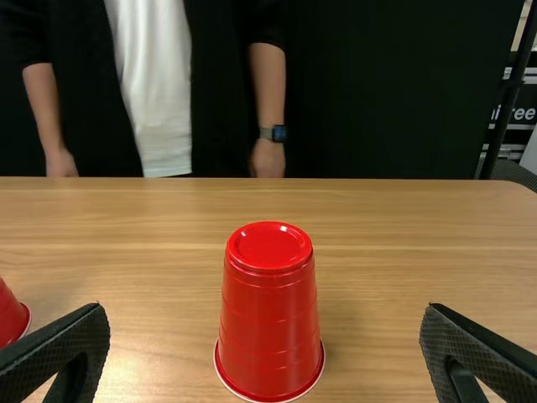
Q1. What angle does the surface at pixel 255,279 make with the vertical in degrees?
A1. 13

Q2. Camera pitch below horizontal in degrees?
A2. 27

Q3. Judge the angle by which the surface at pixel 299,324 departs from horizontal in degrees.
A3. 84

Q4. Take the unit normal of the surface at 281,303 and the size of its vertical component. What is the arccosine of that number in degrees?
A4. 83

